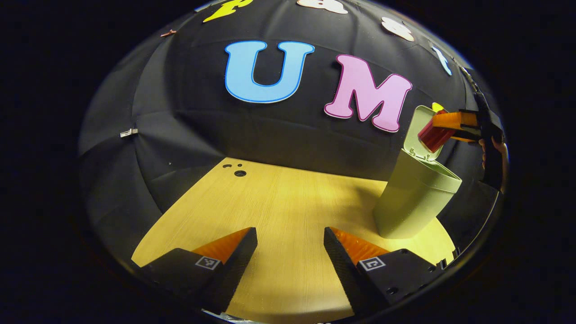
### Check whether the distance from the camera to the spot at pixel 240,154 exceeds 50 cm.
Yes.

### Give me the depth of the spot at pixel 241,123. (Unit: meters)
About 0.547 m.

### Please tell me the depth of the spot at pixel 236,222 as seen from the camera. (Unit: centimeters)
About 36.7 cm.

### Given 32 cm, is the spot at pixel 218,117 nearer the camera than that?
No.

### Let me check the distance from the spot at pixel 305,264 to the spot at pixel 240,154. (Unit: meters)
About 0.576 m.

